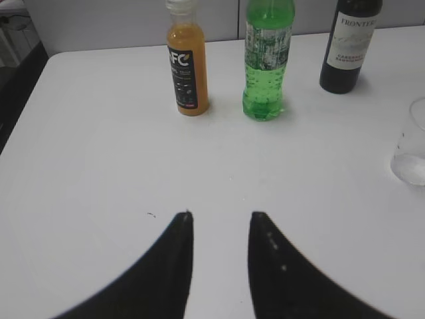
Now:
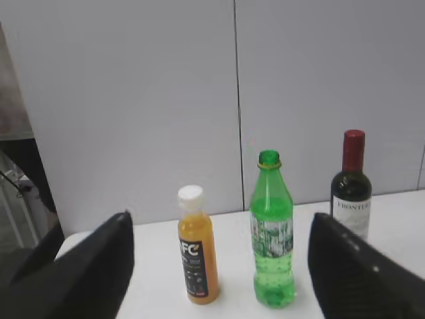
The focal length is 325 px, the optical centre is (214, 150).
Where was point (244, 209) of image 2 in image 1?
[238, 38]
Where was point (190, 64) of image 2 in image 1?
out of view
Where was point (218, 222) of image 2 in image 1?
[212, 48]
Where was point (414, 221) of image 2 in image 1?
[412, 54]
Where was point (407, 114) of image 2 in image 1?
out of view
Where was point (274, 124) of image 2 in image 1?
out of view
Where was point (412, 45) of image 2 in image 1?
out of view
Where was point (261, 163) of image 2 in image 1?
out of view
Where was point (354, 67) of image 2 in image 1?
out of view
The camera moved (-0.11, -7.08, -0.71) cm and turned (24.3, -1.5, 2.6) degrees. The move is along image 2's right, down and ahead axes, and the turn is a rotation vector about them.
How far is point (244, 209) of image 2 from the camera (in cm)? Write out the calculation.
Same point in image 1: (238, 38)
Lens distortion: small
Without the rotation = (238, 38) rotated by (-24.3, 1.5, -2.6) degrees = (243, 179)
Disparity in y = 179 - 209 = -30 px
Pixels from centre = 179 - 150 = 29 px
Depth = (focal length · move down - pixels from centre · move ahead) / disparity = (325 · (-7.08) - 29 · (-0.71)) / (-30) = (-2301 - (-20.59)) / (-30) = -2280.41 / (-30) = 76.0 cm
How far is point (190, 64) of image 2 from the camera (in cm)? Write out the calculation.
Same point in image 1: out of view, so can't triangulate
Depth by eye ≈ 61.9 cm
